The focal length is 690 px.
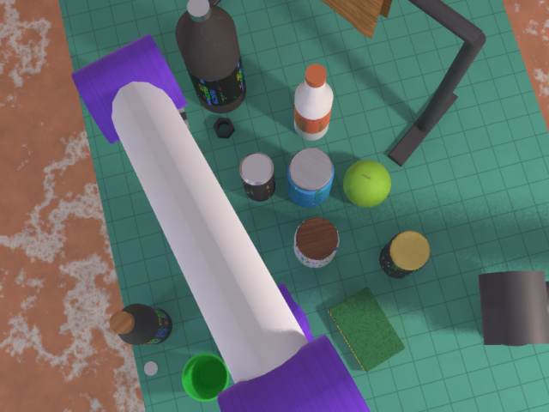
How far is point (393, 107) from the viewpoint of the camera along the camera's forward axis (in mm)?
1208

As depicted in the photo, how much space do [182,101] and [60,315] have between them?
123.5cm

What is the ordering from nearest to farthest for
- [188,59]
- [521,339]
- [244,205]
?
[521,339] → [188,59] → [244,205]

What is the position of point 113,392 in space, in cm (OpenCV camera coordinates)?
(-43.3, 50.3, 185.6)

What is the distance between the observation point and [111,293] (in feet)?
6.259

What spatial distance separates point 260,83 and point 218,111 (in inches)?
3.62

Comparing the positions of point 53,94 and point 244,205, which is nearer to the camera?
point 244,205

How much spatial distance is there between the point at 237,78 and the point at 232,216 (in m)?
0.463

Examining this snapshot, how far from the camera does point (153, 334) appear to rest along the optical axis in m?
1.010

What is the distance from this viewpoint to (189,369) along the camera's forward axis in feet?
3.440

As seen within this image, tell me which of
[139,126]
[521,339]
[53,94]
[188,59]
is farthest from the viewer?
[53,94]

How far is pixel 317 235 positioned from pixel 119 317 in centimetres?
32.3

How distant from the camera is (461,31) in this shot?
2.760 feet

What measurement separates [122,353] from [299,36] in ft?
3.465

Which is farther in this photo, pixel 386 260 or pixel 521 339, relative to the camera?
pixel 386 260

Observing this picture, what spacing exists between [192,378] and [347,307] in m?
0.271

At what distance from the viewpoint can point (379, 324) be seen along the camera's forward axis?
1111mm

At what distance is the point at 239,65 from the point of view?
108.5cm

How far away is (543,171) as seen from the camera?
1.179 meters

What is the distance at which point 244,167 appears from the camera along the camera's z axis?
1.055 m

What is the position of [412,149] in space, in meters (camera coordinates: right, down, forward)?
(0.236, -0.096, 1.180)

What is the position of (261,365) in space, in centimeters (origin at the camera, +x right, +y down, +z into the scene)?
(-1.1, 13.5, 58.4)

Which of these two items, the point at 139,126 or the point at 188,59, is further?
the point at 188,59
